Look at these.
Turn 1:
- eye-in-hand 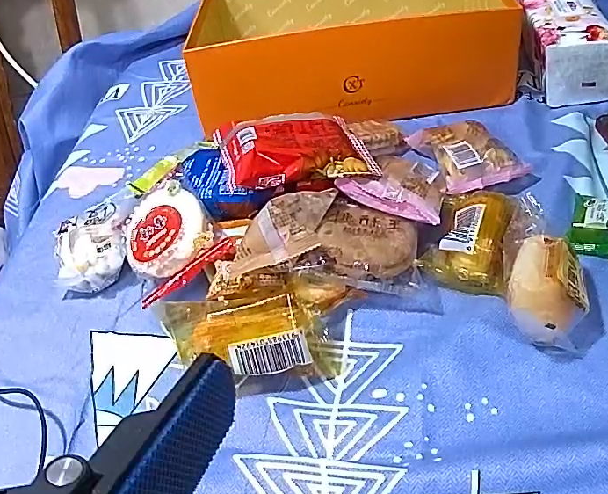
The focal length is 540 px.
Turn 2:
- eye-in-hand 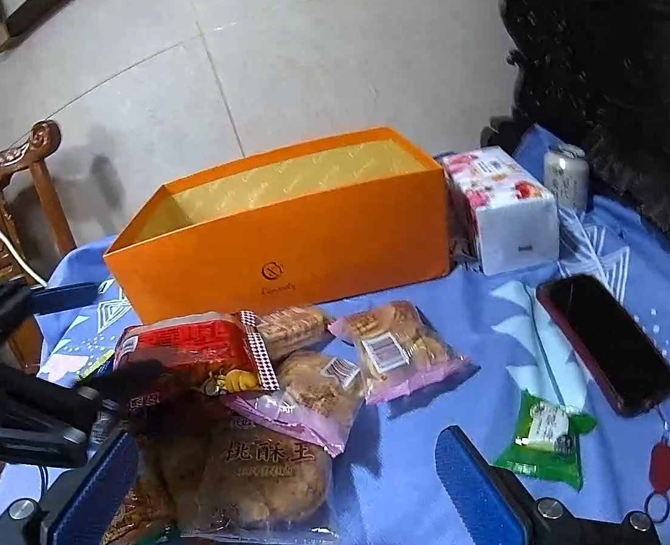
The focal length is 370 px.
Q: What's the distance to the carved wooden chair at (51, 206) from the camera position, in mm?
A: Around 492 mm.
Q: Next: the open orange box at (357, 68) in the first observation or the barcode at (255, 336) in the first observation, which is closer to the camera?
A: The barcode.
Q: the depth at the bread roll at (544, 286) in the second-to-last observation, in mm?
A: Around 314 mm.
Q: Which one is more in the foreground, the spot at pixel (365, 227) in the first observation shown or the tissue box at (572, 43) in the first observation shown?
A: The spot at pixel (365, 227) in the first observation shown.
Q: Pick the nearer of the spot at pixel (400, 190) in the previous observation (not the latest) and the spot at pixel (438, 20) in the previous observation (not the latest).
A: The spot at pixel (400, 190) in the previous observation (not the latest).
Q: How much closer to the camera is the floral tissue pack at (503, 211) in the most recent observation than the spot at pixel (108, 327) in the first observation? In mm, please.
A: 106 mm.
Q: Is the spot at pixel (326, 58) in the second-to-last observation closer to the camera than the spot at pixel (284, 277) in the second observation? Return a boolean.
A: False
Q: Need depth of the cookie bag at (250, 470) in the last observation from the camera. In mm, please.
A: Around 187 mm.
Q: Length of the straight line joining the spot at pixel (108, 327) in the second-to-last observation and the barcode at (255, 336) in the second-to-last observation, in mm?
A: Around 154 mm.
